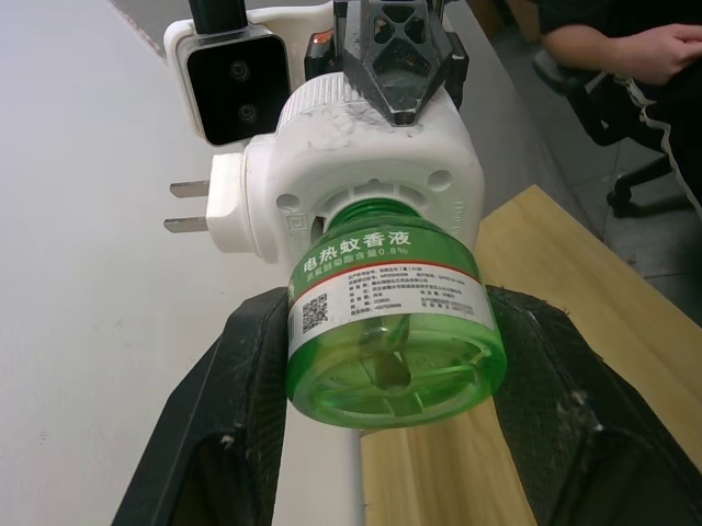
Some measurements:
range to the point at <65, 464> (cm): 23.9
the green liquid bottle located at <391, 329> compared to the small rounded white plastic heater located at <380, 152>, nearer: green liquid bottle
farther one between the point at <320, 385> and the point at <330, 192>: point at <330, 192>
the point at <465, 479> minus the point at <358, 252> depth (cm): 25.6
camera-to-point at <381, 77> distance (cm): 9.7
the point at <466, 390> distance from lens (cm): 8.1
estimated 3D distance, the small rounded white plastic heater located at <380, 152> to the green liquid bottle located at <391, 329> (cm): 4.3
